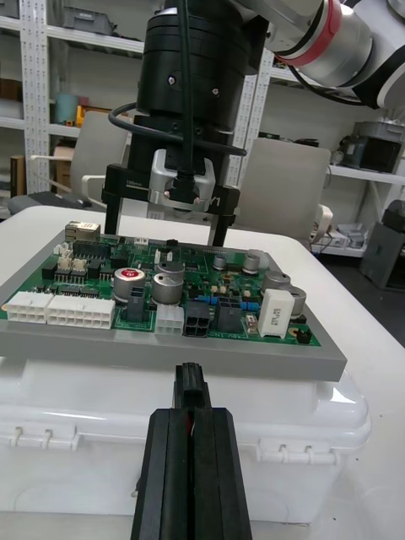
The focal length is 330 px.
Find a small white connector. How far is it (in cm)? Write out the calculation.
Location: (166, 319)
Endpoints: (168, 334), (171, 306)
Span in the image = √((171 − 168)² + (334 − 306)²) = 28 px
Real span ≈ 1.5 cm
Distance from the camera = focal length × real span / span in the image = 330 × 1.5 / 28 = 17.7 cm
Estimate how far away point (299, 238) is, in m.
1.89
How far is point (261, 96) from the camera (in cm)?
240.6
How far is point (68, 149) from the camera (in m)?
2.42
